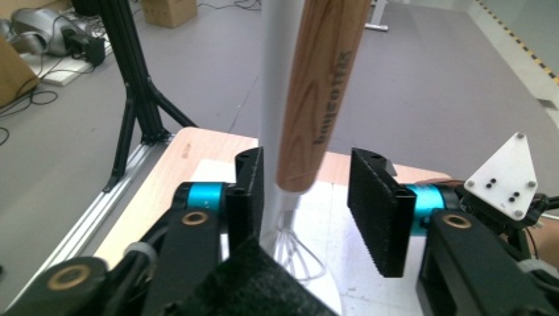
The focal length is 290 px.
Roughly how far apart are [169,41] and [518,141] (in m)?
2.38

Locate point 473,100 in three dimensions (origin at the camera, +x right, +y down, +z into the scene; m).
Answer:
(1.316, -0.391, 1.925)

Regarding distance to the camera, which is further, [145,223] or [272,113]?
[145,223]

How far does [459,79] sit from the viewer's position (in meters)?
2.12

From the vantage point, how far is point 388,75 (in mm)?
2077

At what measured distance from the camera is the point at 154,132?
1394mm

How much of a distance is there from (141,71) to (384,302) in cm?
119.4

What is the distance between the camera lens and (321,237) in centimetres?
45.1

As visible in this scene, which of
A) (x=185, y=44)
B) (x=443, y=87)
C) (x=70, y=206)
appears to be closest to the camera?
(x=70, y=206)

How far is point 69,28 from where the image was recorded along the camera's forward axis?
183.1cm

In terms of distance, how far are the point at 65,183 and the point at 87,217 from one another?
24.0 centimetres

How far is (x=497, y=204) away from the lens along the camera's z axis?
0.865ft

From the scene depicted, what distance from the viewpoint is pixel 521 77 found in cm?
222.6

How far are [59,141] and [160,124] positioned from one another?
1.658 feet

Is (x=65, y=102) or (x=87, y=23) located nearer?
(x=65, y=102)

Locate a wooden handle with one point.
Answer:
(323,92)

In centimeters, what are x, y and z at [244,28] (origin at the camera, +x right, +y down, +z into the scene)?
(-30.5, -112.9, 247.4)

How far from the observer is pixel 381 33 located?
2.64 m
